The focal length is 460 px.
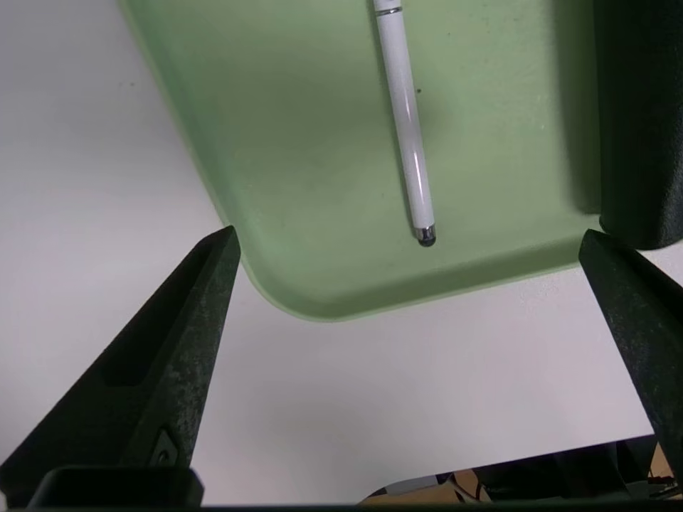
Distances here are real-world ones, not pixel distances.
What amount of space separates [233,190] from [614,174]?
0.490ft

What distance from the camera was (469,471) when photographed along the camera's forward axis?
27.9cm

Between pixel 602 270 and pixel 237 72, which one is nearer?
pixel 602 270

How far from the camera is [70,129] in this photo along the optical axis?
0.189 m

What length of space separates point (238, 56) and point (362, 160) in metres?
0.059

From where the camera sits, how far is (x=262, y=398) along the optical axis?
0.836ft

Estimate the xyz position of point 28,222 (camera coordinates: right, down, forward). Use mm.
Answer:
(-137, -15, 210)

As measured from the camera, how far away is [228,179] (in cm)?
19.3

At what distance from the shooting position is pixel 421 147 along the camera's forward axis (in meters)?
0.177

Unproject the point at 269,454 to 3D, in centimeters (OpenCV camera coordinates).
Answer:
(-4.3, 11.8, 27.6)

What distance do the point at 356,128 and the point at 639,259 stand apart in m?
0.113

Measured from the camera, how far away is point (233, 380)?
0.249 meters

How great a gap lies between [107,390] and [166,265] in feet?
0.488

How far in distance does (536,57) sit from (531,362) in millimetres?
150

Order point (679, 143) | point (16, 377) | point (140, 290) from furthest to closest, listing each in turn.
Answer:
point (16, 377), point (140, 290), point (679, 143)

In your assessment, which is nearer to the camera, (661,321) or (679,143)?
(661,321)

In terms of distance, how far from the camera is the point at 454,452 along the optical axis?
0.884 ft

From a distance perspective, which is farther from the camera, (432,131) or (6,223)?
(6,223)

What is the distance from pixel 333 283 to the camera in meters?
0.214

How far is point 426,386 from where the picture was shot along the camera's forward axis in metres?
0.245

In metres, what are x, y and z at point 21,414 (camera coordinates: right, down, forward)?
(-0.179, 0.090, 0.269)

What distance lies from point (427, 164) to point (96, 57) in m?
0.130

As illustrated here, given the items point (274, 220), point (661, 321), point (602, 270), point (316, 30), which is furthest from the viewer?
point (274, 220)
